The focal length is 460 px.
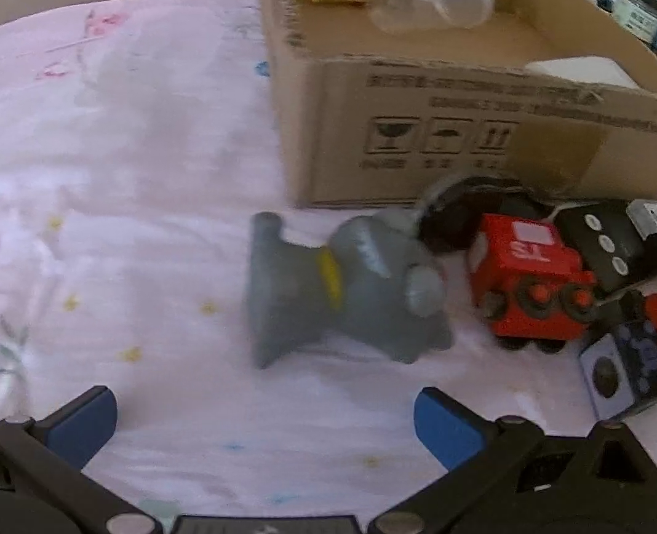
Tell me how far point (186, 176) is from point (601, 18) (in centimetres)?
32.0

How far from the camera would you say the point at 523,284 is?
6.31 inches

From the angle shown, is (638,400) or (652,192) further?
(652,192)

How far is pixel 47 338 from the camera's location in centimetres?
14.6

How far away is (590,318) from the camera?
15.8 cm

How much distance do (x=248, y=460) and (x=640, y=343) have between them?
15.9 cm

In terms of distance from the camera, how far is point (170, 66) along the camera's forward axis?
253mm

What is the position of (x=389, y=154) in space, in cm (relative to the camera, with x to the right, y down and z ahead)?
(2.5, -4.5, 18.0)

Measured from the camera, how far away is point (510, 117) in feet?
0.565

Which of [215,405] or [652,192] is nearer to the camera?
[215,405]

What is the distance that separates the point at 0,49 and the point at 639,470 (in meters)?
0.422

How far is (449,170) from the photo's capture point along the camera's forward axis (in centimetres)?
19.3

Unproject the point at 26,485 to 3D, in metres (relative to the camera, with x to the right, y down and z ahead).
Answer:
(-0.054, 0.040, 0.063)

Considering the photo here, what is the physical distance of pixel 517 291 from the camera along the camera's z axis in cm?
15.9

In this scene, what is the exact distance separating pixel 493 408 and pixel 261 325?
3.64 inches

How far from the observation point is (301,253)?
14.4cm

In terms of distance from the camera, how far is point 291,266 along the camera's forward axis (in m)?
0.140

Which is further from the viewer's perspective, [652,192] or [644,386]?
[652,192]

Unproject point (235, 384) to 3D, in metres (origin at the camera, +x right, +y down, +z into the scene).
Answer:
(-0.031, 0.041, 0.152)

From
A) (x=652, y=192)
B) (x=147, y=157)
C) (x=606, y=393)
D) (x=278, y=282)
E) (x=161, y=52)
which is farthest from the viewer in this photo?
(x=161, y=52)

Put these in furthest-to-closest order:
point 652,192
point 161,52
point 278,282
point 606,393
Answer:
point 161,52 → point 652,192 → point 606,393 → point 278,282

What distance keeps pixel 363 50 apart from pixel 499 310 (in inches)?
7.45

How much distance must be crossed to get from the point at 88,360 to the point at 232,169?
108 millimetres
